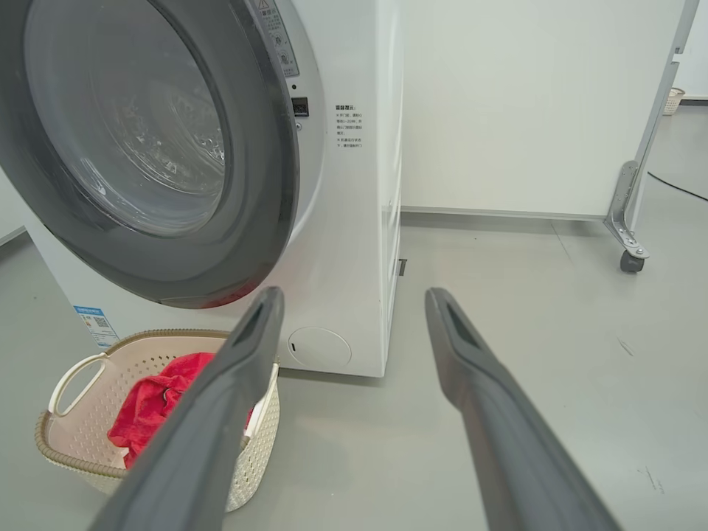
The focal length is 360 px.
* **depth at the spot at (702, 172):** 1458 mm
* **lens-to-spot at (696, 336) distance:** 700 mm
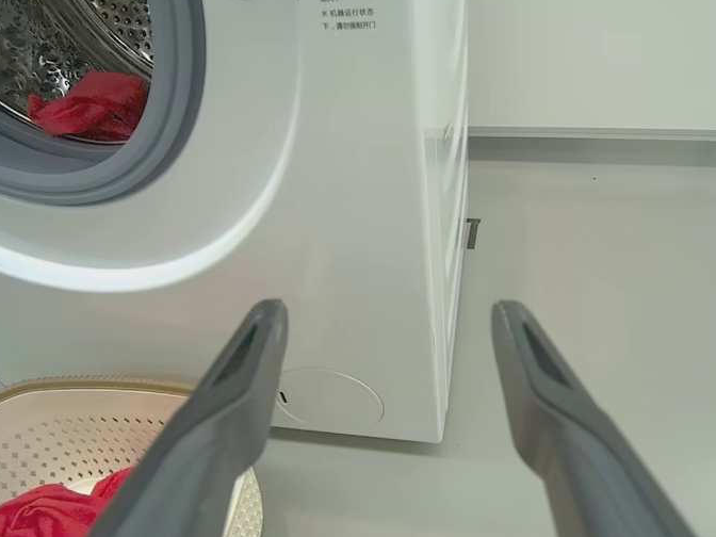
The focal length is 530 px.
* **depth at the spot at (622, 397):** 551 mm
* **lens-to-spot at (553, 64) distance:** 823 mm
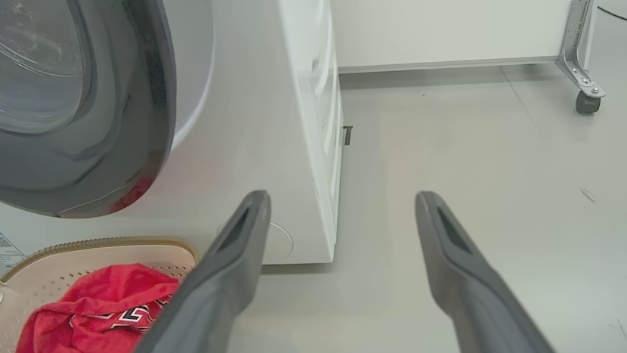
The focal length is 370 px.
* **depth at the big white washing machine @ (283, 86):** 378 mm
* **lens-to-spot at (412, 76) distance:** 1084 mm
